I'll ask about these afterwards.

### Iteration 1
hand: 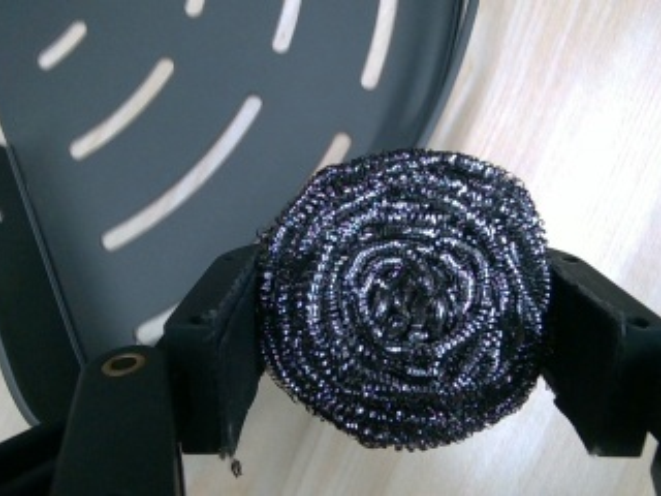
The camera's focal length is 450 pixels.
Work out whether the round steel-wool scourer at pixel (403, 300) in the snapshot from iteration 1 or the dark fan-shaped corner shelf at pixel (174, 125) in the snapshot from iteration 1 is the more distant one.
the dark fan-shaped corner shelf

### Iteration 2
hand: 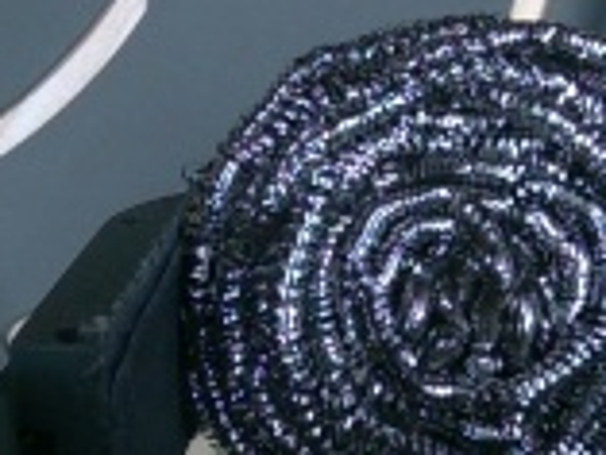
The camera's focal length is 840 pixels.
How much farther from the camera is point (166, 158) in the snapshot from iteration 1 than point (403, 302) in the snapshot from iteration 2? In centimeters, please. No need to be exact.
11 cm
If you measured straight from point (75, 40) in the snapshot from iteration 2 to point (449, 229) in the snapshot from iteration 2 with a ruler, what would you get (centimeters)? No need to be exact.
13 cm

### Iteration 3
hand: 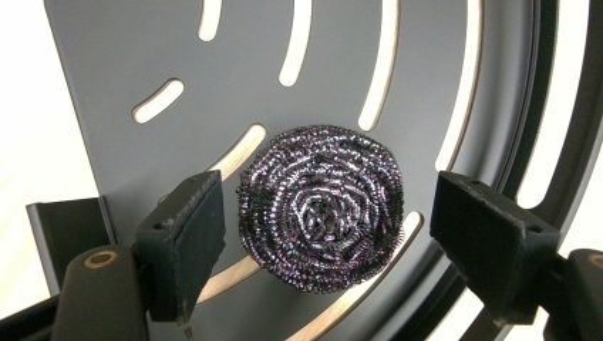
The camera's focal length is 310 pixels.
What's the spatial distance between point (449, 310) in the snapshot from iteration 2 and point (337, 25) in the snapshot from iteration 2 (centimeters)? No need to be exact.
12 cm
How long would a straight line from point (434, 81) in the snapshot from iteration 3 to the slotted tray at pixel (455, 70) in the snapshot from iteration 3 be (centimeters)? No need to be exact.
1 cm
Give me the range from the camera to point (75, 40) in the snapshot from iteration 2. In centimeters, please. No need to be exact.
19 cm
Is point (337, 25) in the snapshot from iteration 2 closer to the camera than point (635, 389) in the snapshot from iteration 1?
no
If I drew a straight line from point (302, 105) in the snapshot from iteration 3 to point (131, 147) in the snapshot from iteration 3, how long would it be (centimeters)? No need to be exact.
8 cm
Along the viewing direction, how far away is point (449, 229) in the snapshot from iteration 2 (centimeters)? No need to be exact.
8 cm
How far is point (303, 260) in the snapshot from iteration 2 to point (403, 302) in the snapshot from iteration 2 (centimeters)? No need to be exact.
1 cm
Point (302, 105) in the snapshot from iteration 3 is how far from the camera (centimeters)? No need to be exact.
14 cm
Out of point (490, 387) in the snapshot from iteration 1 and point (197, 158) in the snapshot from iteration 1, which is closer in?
point (490, 387) in the snapshot from iteration 1
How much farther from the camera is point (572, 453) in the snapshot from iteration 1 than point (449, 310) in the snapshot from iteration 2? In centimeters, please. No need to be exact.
10 cm
